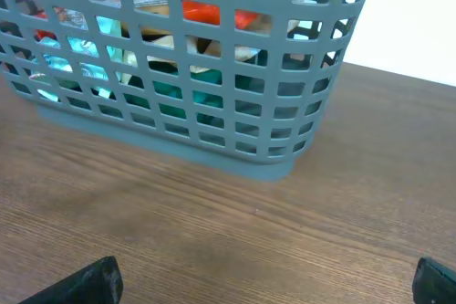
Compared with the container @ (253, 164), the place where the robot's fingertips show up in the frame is lower.
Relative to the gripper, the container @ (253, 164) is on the left.
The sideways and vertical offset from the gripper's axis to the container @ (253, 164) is 1.5 centimeters to the left and 5.3 centimeters down.
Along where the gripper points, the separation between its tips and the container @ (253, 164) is 19.7 centimeters.
